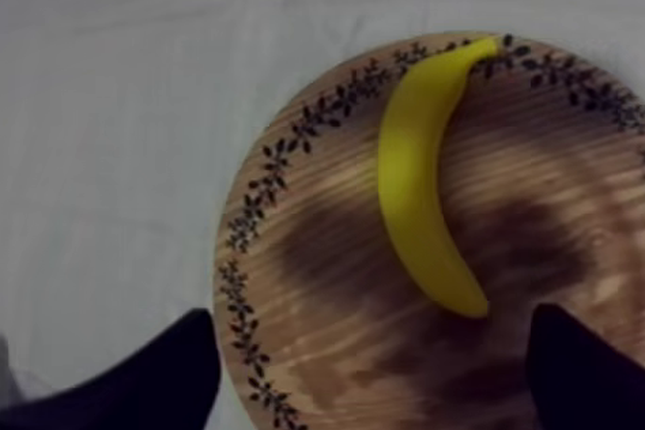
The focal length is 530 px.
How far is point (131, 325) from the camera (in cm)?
36.1
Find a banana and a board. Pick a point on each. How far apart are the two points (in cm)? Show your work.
Banana: pixel (422, 176), depth ≈ 26.9 cm
Board: pixel (576, 212), depth ≈ 27.6 cm
Difference in the image plane ≈ 8.6 cm
Depth difference = 27.6 - 26.9 = 0.7 cm
Total distance = sqrt(difference in the image plane^2 + depth difference^2) = sqrt(8.6^2 + 0.7^2) = 8.6 cm
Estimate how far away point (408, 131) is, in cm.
26.7
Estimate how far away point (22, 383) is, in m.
0.41
